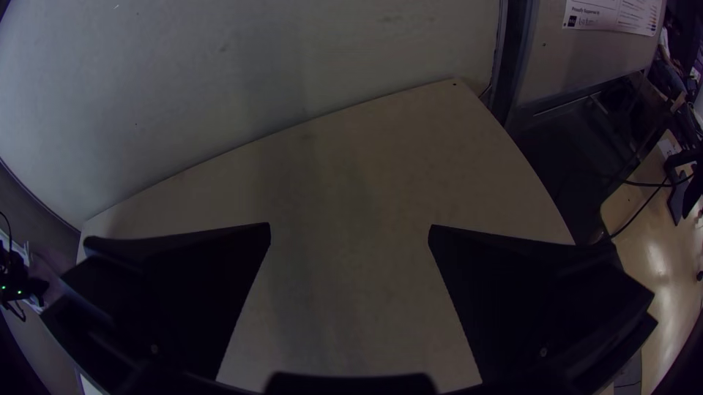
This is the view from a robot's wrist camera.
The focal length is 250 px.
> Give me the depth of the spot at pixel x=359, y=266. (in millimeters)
286 millimeters.
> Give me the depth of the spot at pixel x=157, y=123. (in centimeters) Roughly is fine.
38 centimeters.
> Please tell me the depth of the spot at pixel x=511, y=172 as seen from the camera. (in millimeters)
308 millimeters.
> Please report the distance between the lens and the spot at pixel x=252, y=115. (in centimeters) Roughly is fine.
43 centimeters.
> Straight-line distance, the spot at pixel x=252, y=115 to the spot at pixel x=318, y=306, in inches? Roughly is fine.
13 inches.
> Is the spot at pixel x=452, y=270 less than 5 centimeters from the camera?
No.
